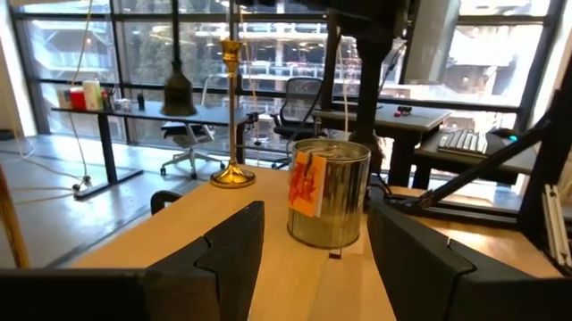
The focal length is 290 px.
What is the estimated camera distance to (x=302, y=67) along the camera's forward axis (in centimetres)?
337.3

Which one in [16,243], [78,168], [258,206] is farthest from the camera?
[78,168]

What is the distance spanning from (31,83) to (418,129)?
526.2 cm

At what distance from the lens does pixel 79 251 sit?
5.927ft

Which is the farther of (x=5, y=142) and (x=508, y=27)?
(x=5, y=142)

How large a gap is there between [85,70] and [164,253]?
4677 mm

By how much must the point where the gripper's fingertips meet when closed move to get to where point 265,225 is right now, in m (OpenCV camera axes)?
(-0.035, 0.049, 0.207)

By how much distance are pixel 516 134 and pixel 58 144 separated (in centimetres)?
488.0

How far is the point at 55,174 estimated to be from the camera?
117.01 inches

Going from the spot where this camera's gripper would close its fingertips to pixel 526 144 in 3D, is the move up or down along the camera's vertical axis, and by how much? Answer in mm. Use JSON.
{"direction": "up", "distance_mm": 56}

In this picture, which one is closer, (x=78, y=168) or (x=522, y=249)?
(x=522, y=249)

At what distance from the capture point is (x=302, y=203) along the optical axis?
0.838 ft

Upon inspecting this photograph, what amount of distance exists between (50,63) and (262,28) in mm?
3090

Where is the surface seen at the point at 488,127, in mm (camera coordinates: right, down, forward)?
(2161, -393, 3100)

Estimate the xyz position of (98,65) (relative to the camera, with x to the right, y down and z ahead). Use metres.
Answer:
(-2.528, -1.305, 3.811)

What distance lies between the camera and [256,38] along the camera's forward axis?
337.8 cm

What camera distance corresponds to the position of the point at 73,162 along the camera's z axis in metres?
3.301

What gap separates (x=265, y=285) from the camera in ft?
0.745

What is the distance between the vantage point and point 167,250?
0.266 metres

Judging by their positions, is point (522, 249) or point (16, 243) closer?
point (16, 243)

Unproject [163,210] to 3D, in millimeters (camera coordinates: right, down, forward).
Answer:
(-146, 56, 336)

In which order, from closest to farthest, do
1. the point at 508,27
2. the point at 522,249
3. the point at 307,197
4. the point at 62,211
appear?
1. the point at 307,197
2. the point at 522,249
3. the point at 62,211
4. the point at 508,27

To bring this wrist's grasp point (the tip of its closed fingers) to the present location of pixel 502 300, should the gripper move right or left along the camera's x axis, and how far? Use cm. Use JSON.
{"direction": "right", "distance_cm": 2.5}

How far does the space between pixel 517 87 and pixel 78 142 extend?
5146 mm

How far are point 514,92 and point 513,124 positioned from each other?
33.6cm

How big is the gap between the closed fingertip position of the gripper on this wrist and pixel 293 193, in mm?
153

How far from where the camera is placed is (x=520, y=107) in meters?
2.975
